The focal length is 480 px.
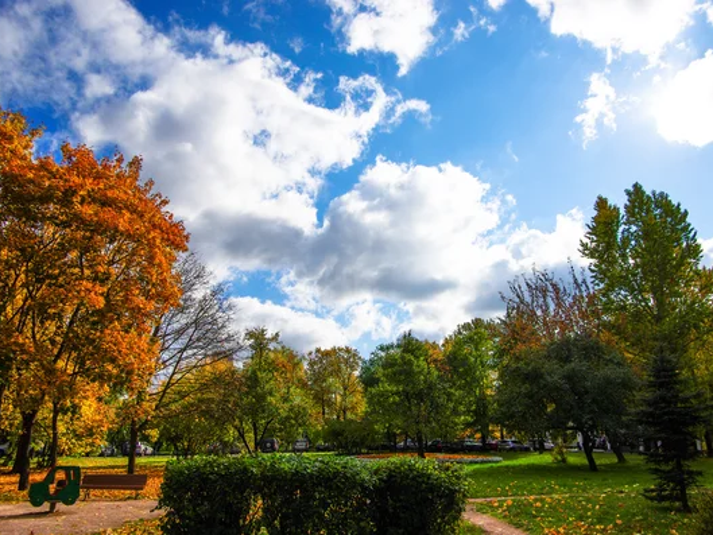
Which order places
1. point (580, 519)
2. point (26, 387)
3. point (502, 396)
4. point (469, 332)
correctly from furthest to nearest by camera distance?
1. point (469, 332)
2. point (502, 396)
3. point (26, 387)
4. point (580, 519)

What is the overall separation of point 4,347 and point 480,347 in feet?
129

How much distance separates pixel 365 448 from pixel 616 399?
2529 centimetres

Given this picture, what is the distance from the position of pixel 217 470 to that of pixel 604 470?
20.9 m

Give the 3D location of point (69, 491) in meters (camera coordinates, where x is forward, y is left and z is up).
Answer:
(12.10, 7.05, -5.51)

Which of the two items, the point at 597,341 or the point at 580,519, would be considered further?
the point at 597,341

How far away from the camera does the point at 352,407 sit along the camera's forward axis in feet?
181

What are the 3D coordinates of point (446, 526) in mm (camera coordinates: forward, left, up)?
(7099, -1346, -3843)

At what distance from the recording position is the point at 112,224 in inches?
594

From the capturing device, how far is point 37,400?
49.7ft

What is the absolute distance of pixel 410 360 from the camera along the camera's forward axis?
29.5 meters

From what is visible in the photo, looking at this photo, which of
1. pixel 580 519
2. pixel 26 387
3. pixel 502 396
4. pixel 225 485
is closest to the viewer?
pixel 225 485

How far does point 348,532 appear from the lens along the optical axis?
6.72m

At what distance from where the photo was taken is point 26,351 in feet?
47.0

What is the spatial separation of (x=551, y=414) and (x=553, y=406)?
1.41 m

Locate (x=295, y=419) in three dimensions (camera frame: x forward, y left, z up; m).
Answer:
(33.07, 4.11, -10.42)

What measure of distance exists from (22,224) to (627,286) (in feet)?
107

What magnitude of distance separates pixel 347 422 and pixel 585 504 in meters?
30.9

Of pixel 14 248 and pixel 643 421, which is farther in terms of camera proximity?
pixel 14 248

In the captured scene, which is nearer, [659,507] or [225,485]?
[225,485]

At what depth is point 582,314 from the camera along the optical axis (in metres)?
34.1

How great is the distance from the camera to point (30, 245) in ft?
48.2

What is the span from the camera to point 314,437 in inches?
1836
